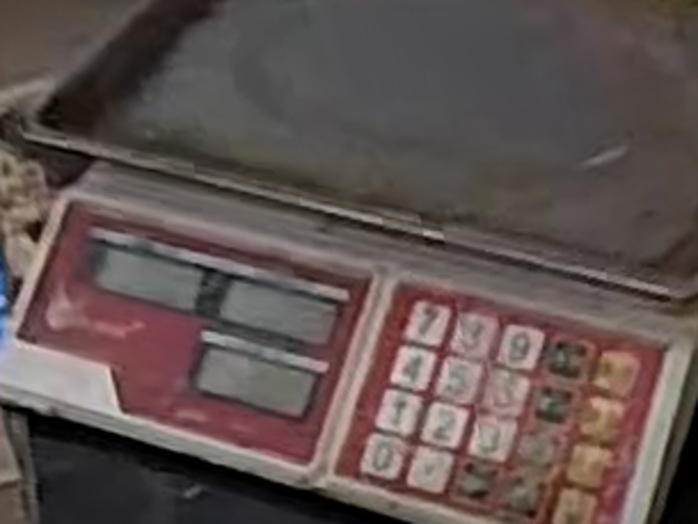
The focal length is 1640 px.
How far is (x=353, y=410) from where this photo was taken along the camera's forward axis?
0.69 metres

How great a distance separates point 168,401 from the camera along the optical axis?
2.382 feet

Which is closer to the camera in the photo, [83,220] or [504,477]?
[504,477]

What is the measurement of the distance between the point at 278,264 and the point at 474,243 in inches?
3.79

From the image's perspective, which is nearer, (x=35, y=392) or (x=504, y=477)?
(x=504, y=477)

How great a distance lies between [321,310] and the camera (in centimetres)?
70.8

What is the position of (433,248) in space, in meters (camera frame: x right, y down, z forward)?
(0.035, -0.006, 0.682)

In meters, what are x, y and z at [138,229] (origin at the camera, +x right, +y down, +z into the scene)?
(-0.094, -0.014, 0.758)

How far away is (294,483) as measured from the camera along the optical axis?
0.70 m

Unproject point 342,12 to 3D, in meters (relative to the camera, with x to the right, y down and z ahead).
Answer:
(-0.003, -0.124, 0.841)

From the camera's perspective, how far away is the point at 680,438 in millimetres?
667

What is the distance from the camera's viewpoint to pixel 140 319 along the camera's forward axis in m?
0.75

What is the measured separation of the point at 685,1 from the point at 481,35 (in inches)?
3.92

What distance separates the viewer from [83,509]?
28.85 inches

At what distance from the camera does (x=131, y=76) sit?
32.03 inches

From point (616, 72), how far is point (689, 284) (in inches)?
5.99

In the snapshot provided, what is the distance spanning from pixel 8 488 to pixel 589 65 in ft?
1.93

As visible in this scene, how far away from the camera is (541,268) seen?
2.163ft

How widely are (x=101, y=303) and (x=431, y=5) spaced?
0.722 feet

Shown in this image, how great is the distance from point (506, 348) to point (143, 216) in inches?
7.38
